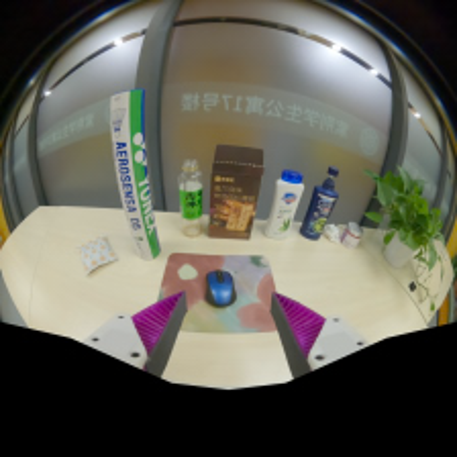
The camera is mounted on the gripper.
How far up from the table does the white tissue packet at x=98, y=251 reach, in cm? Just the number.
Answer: 2.8
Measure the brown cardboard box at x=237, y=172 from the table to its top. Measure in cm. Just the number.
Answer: 24.8
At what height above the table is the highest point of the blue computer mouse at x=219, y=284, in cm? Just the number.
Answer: 3.8
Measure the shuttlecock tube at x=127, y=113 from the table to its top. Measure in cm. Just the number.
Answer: 37.3
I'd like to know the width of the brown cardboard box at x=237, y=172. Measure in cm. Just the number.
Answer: 11.2
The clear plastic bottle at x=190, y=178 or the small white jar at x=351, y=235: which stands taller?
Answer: clear plastic bottle
